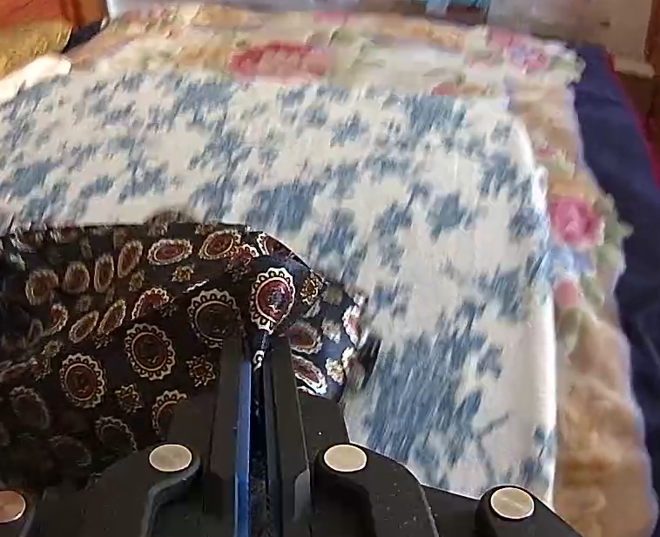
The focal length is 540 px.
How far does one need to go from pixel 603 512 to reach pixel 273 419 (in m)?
0.46

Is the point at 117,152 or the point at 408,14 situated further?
the point at 408,14

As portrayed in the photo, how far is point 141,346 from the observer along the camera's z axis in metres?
0.13

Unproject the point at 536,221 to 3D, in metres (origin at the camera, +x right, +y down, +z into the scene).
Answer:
(0.144, -0.029, 0.357)

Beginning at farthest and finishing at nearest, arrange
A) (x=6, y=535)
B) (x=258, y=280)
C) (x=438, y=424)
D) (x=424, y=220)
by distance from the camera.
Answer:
(x=424, y=220)
(x=438, y=424)
(x=258, y=280)
(x=6, y=535)

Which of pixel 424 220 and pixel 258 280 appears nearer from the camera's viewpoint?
pixel 258 280

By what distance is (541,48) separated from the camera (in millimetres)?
1289

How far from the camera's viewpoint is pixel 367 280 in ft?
1.04

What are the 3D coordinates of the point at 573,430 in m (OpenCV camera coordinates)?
(0.238, 0.159, 0.475)

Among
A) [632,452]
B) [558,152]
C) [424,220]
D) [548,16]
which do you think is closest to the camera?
[424,220]

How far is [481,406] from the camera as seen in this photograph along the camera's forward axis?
0.26m

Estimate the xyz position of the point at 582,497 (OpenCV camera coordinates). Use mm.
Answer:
(235, 211, 429)

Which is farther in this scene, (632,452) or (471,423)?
(632,452)

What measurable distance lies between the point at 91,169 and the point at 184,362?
0.33 metres

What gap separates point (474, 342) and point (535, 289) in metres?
0.06

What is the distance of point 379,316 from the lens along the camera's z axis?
0.30m

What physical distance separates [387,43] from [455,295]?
111.2cm

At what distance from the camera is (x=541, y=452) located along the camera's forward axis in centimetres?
24.3

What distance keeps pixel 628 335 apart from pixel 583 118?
0.59 meters

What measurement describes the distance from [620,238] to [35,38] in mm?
805

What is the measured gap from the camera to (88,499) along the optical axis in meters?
0.07

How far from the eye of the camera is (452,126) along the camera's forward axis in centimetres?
45.2

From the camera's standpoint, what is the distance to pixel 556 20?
1.88 metres
